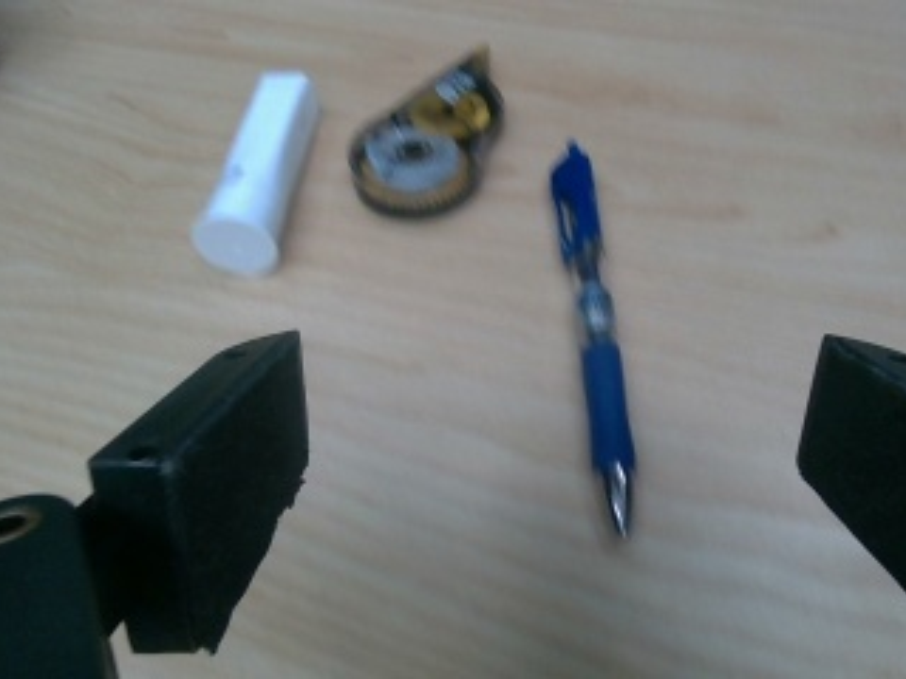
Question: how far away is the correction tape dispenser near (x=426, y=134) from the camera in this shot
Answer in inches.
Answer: 9.0 inches

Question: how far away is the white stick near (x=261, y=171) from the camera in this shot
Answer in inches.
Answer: 8.1 inches

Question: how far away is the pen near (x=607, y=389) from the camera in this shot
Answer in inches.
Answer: 6.7 inches

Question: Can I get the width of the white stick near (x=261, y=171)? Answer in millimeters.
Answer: 24 millimeters

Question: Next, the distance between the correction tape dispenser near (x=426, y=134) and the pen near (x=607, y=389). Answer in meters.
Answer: 0.121 meters

